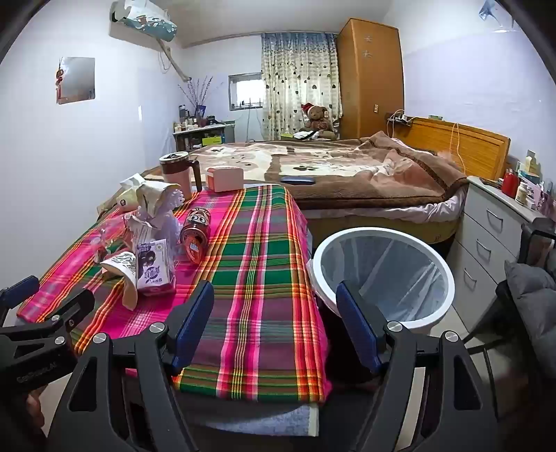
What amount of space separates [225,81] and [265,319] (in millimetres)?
2999

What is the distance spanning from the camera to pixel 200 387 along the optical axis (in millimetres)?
156

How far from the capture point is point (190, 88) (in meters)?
2.296

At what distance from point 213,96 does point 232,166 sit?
1.990m

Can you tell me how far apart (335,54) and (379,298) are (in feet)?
9.474

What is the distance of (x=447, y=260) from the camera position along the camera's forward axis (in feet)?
2.541

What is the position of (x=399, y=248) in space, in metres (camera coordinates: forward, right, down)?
(0.368, 0.250, 0.034)

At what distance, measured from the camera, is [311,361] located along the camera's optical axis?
0.597 feet

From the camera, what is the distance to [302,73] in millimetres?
2167

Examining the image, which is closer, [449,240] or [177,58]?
[449,240]

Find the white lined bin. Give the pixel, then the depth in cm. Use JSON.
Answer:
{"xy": [384, 273], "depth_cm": 39.6}

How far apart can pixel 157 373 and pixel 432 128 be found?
1891mm

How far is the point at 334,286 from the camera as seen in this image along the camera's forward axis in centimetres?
40.3

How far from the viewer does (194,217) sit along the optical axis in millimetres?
365

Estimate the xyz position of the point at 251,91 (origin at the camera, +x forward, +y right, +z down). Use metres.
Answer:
(2.395, -0.273, -1.859)

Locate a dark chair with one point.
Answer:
[532, 289]

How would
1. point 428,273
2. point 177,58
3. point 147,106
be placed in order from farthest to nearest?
point 177,58, point 147,106, point 428,273

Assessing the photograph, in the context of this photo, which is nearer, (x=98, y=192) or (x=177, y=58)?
(x=98, y=192)

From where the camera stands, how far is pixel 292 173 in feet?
3.237
